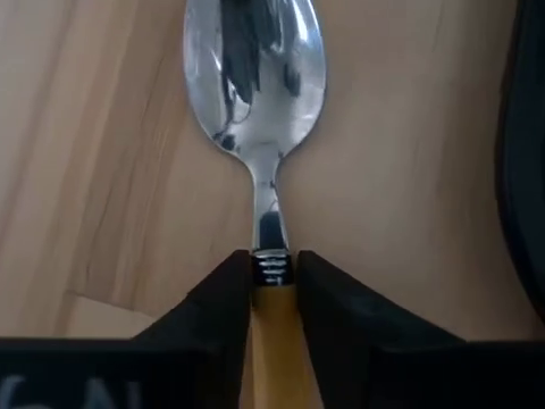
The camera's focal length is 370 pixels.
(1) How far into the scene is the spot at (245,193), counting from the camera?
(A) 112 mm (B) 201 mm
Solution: A
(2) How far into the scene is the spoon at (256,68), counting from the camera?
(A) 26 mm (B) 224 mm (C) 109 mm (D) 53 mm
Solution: C
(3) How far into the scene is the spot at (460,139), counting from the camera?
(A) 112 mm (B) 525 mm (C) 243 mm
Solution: A
